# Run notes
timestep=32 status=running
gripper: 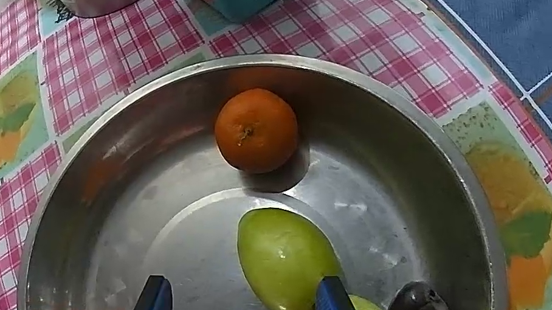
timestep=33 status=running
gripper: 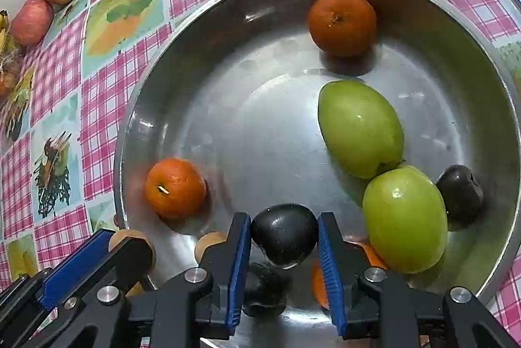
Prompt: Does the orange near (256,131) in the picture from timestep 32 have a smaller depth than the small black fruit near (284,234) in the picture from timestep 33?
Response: No.

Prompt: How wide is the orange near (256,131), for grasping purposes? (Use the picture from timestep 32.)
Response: 3.9 cm.

